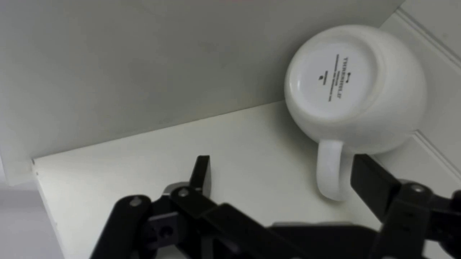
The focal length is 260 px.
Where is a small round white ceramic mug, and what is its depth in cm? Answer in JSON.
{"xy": [363, 90], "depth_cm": 16.6}
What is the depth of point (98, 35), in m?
0.096
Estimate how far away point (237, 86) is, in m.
0.186
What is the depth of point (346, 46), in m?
0.176
